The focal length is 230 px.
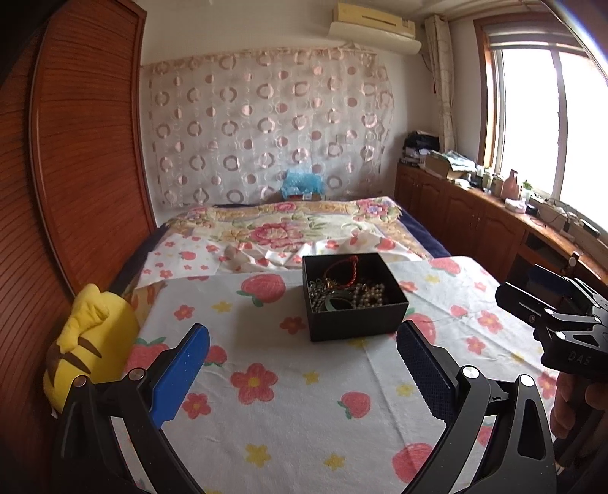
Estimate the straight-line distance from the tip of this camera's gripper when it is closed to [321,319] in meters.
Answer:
0.146

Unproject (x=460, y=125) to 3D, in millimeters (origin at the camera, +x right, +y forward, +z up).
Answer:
(1438, 1525, 1215)

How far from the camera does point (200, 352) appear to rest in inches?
3.81

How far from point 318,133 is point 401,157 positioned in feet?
2.896

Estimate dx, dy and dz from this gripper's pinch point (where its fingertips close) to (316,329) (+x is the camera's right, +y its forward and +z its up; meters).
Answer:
(0.016, 0.149, -0.052)

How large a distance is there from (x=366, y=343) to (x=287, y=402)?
130 millimetres

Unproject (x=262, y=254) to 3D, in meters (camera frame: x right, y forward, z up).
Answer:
(-0.172, 0.963, 0.017)

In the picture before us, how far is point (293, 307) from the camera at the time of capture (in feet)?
1.155

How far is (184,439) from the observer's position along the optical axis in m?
0.167

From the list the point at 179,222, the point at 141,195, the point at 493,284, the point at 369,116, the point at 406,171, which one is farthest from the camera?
the point at 406,171

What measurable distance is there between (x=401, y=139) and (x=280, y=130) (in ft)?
3.911

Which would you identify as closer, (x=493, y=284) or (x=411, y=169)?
(x=493, y=284)

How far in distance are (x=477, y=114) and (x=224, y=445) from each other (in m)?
2.389

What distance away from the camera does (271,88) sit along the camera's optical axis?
1.601 metres

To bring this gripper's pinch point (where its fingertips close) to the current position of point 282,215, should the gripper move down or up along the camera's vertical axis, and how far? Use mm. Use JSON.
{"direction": "up", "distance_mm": 289}

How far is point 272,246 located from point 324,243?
0.242m

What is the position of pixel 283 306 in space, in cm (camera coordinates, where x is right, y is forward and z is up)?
(-3.2, 35.4, -7.4)

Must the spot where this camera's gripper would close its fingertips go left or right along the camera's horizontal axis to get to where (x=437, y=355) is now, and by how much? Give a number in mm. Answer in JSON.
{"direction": "right", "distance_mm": 51}

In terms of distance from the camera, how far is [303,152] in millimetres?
1982

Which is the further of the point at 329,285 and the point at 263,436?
the point at 329,285

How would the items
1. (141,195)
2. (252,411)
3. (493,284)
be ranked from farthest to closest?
(141,195) > (493,284) > (252,411)

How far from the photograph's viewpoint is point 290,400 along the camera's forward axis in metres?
0.223

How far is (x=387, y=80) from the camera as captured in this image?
1.638 metres

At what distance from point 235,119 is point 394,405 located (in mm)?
2130

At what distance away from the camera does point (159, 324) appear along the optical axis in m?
0.306

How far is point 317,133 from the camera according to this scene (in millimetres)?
1890
